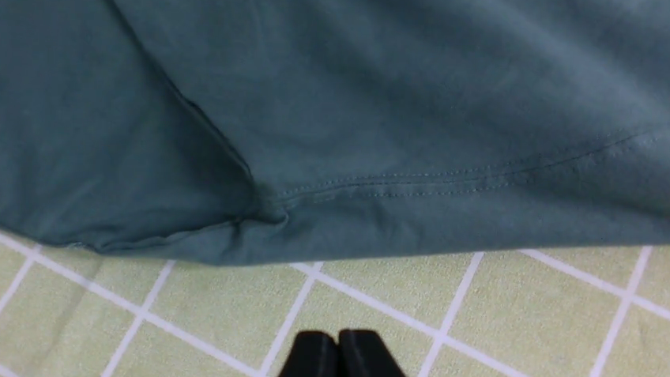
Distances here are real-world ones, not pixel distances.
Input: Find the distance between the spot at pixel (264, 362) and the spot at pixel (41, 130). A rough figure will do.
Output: Just about 13 cm.
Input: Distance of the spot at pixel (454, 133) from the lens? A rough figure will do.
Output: Its depth is about 26 cm.
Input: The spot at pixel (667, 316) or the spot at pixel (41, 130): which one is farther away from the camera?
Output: The spot at pixel (41, 130) is more distant.
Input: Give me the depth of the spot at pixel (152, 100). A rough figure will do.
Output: I'd estimate 28 cm.
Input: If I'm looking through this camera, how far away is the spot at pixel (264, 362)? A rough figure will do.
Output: Its depth is about 25 cm.
